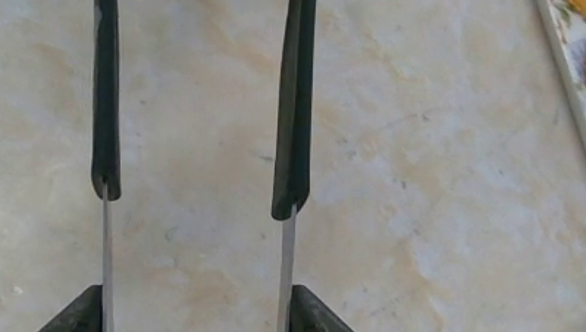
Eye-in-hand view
> Is distance camera to the spot at pixel (472,282) smaller than 10 centimetres? Return a boolean.
False
> Tell me how far into the scene the spot at pixel (526,96) sits, measured from the camera.
Close to 31.6 centimetres.
> I'd like the distance from the camera to the spot at pixel (497,196).
Its depth is about 30.9 centimetres.
> What depth would a depth sensor at the camera report for the spot at pixel (78,166)?
Roughly 25.5 centimetres from the viewpoint.
